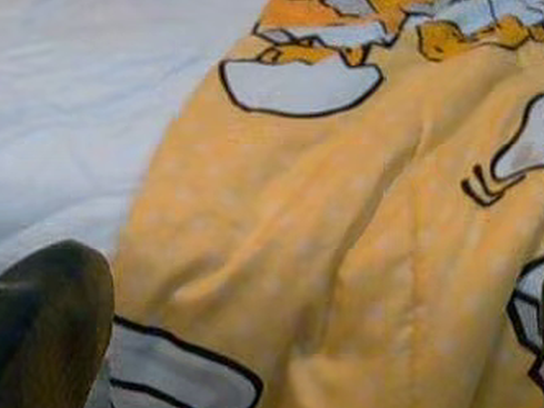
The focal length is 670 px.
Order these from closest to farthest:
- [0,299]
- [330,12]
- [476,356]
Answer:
1. [0,299]
2. [476,356]
3. [330,12]

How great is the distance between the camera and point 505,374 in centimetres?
36.4

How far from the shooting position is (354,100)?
0.499m

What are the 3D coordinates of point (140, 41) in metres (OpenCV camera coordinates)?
(-0.131, -0.161, 0.669)

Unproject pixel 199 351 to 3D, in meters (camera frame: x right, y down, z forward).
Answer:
(-0.044, 0.089, 0.398)

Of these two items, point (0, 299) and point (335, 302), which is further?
point (335, 302)

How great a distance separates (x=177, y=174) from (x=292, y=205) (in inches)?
3.28

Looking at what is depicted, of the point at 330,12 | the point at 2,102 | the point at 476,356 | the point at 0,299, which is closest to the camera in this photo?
the point at 0,299

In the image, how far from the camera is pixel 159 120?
524mm

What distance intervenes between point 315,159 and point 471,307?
140 millimetres

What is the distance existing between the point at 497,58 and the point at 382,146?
15.9 centimetres

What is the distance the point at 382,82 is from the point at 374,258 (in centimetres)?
19.4

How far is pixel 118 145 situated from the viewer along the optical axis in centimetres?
49.1

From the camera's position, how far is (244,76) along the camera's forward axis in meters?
0.542

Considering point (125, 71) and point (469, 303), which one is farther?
point (125, 71)

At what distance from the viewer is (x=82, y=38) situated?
0.670m

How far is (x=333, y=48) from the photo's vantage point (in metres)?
0.592

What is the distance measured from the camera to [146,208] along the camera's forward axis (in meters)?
0.423

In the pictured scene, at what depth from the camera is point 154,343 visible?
406 mm

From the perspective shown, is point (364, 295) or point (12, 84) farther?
point (12, 84)

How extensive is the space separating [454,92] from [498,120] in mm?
57

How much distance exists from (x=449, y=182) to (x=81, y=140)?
10.52 inches

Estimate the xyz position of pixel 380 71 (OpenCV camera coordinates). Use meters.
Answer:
(0.089, -0.108, 0.548)
